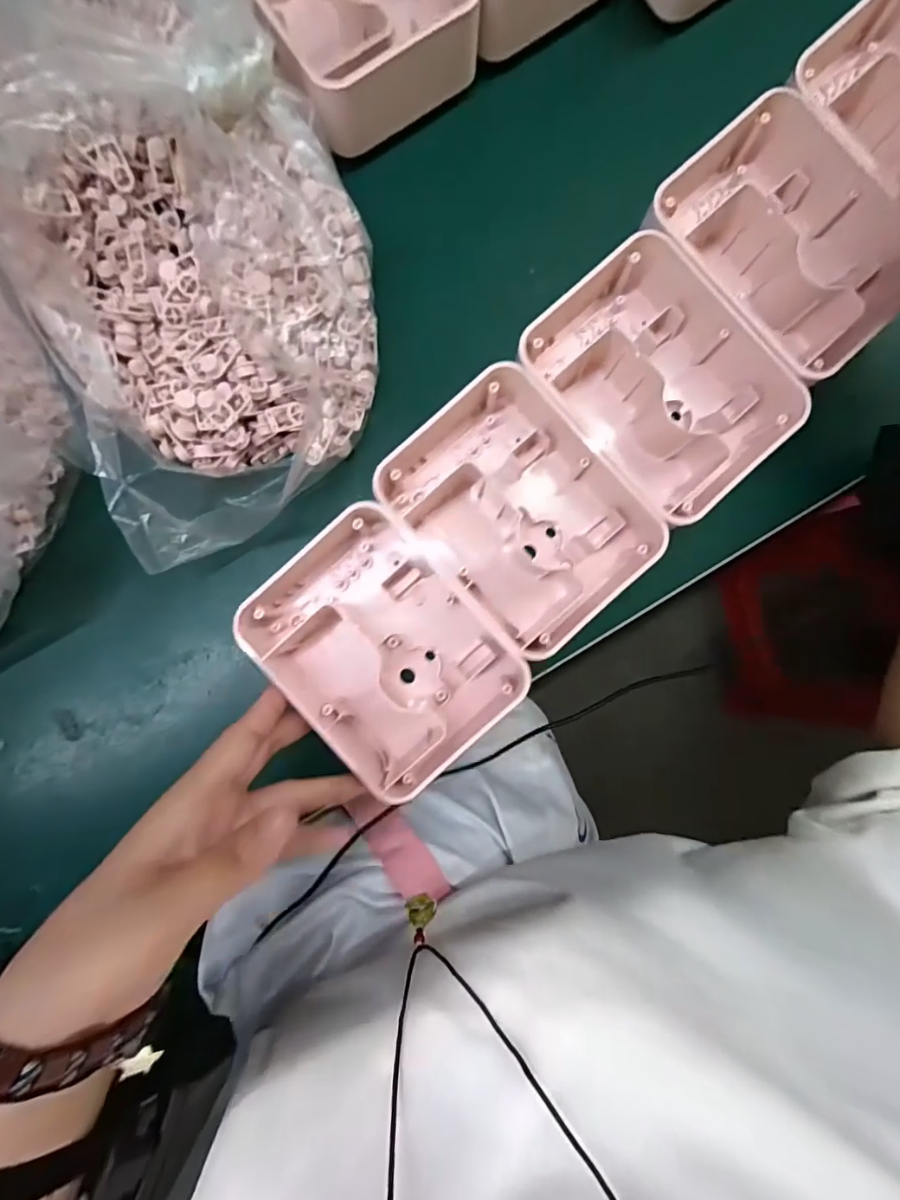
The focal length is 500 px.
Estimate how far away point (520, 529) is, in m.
0.250
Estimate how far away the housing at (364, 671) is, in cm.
26.9
